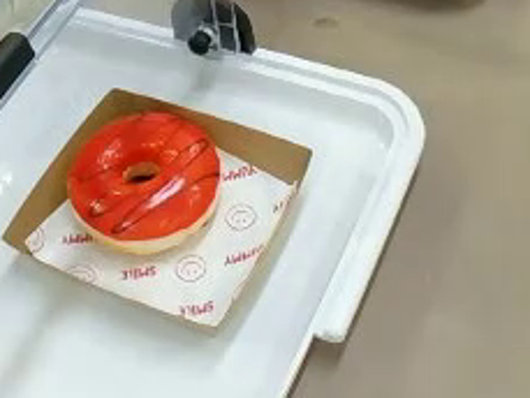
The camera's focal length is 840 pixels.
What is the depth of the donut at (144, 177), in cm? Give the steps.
True span ≈ 8.8 cm
Edges: (68, 182), (218, 182)
Span in the image = 218 - 68 = 150 px
Distance from the camera = focal length · true span / span in the image = 840 · 8.8 / 150 = 49.3 cm
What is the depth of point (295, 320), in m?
0.454
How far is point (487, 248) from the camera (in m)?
0.473
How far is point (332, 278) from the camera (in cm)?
44.5
